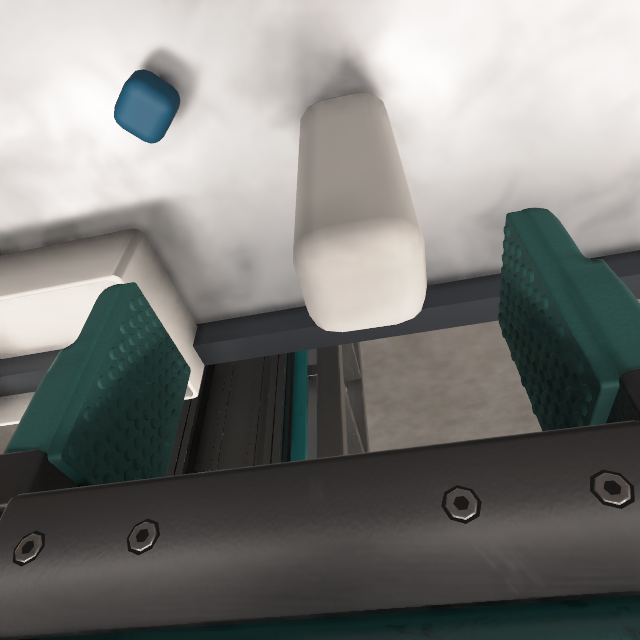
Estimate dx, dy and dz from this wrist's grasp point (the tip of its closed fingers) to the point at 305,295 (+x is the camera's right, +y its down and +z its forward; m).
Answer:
(-0.007, -0.005, 0.050)

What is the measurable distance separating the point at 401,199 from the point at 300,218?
3.9cm

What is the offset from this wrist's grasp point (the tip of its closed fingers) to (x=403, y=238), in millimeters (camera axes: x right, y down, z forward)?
(27, -23, 32)

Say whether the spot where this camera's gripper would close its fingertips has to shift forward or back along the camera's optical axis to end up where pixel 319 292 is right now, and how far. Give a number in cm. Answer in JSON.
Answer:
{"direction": "forward", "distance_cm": 4.3}

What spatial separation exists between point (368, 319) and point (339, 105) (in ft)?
0.42

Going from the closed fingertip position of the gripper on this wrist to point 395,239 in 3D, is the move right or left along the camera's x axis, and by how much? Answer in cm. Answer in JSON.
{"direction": "right", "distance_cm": 2.5}

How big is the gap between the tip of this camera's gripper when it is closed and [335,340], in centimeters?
24.4

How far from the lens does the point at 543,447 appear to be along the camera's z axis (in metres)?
0.06

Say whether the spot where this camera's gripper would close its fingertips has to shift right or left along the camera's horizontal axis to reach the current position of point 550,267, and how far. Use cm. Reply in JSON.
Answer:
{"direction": "right", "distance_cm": 4.5}

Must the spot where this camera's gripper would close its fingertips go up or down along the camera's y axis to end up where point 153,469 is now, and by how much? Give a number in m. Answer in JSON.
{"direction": "down", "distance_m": 0.043}

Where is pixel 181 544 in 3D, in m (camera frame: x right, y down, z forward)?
(-0.019, 0.030, 0.063)

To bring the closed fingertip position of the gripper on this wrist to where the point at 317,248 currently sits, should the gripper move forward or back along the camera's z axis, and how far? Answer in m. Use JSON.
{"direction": "forward", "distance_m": 0.035}

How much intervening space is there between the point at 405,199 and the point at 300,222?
41 mm

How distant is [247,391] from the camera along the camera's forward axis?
777mm

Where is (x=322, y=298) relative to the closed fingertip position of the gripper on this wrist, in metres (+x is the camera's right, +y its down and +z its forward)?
(-0.001, -0.003, 0.045)

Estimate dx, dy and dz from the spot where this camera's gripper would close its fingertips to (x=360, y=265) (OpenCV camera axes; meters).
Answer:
(0.013, -0.014, 0.034)

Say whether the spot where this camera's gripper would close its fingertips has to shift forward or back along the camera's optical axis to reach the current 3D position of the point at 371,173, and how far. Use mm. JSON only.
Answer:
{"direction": "forward", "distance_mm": 58}

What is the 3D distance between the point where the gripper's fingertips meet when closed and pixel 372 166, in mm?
87

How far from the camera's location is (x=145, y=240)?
1.076ft

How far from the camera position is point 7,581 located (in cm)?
6.5
